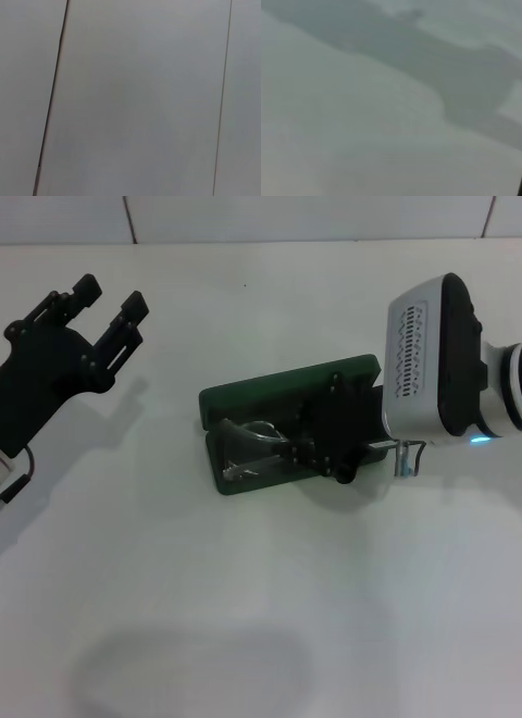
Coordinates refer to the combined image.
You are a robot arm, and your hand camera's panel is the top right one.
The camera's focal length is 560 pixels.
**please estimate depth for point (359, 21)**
14.8 in

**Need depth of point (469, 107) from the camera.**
13.5 in

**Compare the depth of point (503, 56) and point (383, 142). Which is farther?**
point (503, 56)

